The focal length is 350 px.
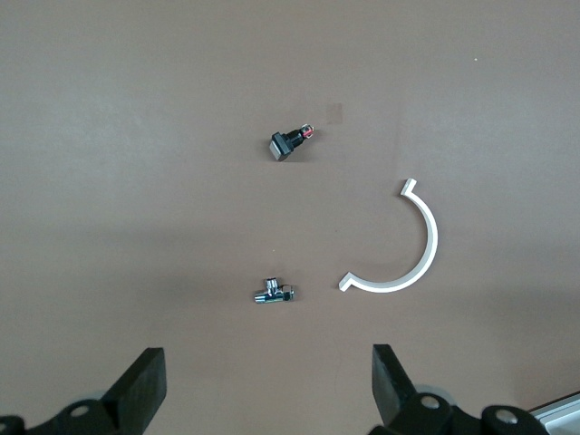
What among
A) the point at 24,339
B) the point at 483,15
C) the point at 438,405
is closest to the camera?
the point at 438,405

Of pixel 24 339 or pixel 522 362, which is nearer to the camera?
pixel 522 362

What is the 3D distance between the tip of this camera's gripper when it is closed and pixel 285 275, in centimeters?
38.6

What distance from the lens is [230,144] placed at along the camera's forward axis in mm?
531

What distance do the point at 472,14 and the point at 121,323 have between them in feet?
2.331

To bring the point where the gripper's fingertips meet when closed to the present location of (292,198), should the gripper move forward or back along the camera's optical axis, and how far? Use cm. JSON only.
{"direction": "forward", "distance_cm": 37.2}

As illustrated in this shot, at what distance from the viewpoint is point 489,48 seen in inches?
19.59

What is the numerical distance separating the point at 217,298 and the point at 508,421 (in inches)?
19.86

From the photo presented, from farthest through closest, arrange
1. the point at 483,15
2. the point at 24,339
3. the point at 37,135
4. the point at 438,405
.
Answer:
the point at 24,339, the point at 37,135, the point at 483,15, the point at 438,405

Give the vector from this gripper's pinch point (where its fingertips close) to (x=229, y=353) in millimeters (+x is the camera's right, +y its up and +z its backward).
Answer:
(-92, -153, -405)

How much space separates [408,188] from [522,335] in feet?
0.972

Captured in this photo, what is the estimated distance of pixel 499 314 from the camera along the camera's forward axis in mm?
541

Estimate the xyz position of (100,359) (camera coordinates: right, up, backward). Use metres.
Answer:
(-0.321, -0.230, -0.581)

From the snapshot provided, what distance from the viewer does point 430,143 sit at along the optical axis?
1.695 feet

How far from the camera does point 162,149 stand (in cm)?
53.6

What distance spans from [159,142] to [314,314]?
358 millimetres

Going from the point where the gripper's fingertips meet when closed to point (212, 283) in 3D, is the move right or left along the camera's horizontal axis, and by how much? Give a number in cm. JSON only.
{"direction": "left", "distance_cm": 11.7}

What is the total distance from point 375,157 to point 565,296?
1.186 ft

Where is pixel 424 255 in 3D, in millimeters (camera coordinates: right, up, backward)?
(199, -51, -531)

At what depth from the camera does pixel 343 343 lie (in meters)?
0.558

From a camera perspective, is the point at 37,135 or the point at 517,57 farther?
the point at 37,135

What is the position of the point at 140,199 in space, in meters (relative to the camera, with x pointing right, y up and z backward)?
(-0.237, 0.034, -0.547)

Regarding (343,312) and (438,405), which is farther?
(343,312)

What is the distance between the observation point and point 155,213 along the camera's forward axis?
54.8 cm

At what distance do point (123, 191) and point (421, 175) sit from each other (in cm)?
45.8

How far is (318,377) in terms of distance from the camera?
56.7 cm

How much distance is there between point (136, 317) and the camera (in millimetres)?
569
